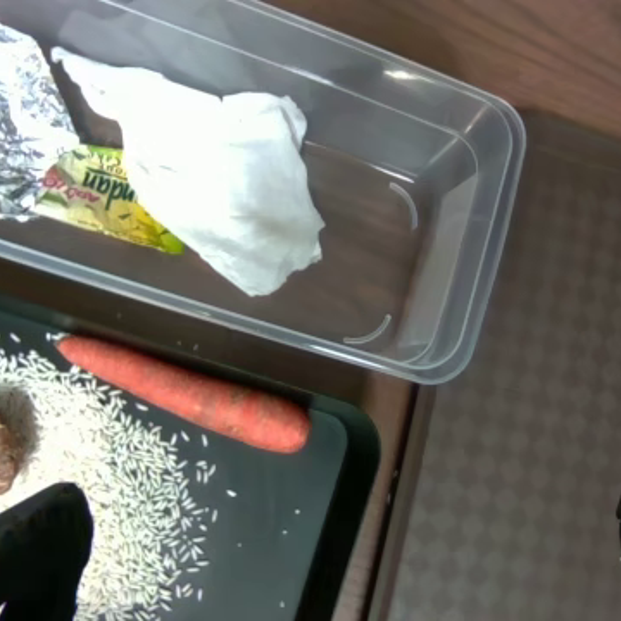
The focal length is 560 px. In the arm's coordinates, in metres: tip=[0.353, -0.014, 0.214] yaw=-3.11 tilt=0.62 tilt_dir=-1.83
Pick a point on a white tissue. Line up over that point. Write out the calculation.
White tissue: pixel (218, 175)
Spot straight below the gripper: (278, 426)
Offset right in the picture ~ -0.035 m
Offset up in the picture ~ 0.128 m
Picture right, in the arm's axes = (cos(yaw), sin(yaw)) = (cos(-3.11), sin(-3.11)) = (-1.000, -0.032)
Picture up, in the arm's axes = (-sin(yaw), cos(yaw)) = (0.032, -1.000)
Move = offset right * picture right + offset up * picture up = -0.035 * (-1.000, -0.032) + 0.128 * (0.032, -1.000) = (0.039, -0.127) m
New position = tip + move = (0.353, -0.014) + (0.039, -0.127) = (0.392, -0.141) m
Distance to move = sqrt(0.039**2 + (-0.127)**2) = 0.133 m
Lined up before the move (within 0.02 m)? 0.133 >= 0.02, so no
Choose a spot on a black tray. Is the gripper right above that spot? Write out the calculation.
Black tray: pixel (271, 578)
Spot straight below the gripper: (278, 426)
Offset right in the picture ~ 0.000 m
Offset up in the picture ~ -0.083 m
Picture right, in the arm's axes = (cos(yaw), sin(yaw)) = (cos(-3.11), sin(-3.11)) = (-1.000, -0.032)
Picture up, in the arm's axes = (-sin(yaw), cos(yaw)) = (0.032, -1.000)
Move = offset right * picture right + offset up * picture up = 0.000 * (-1.000, -0.032) + (-0.083) * (0.032, -1.000) = (-0.003, 0.083) m
New position = tip + move = (0.353, -0.014) + (-0.003, 0.083) = (0.350, 0.069) m
Distance to move = sqrt((-0.003)**2 + 0.083**2) = 0.083 m
Lined up (within 0.02 m)? 0.083 >= 0.02, so no
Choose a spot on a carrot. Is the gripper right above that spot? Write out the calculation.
Carrot: pixel (247, 414)
Spot straight below the gripper: (278, 426)
Offset right in the picture ~ -0.016 m
Offset up in the picture ~ 0.006 m
Picture right, in the arm's axes = (cos(yaw), sin(yaw)) = (cos(-3.11), sin(-3.11)) = (-1.000, -0.032)
Picture up, in the arm's axes = (-sin(yaw), cos(yaw)) = (0.032, -1.000)
Move = offset right * picture right + offset up * picture up = -0.016 * (-1.000, -0.032) + 0.006 * (0.032, -1.000) = (0.016, -0.005) m
New position = tip + move = (0.353, -0.014) + (0.016, -0.005) = (0.369, -0.019) m
Distance to move = sqrt(0.016**2 + (-0.005)**2) = 0.017 m
Lined up (within 0.02 m)? 0.017 < 0.02, so yes
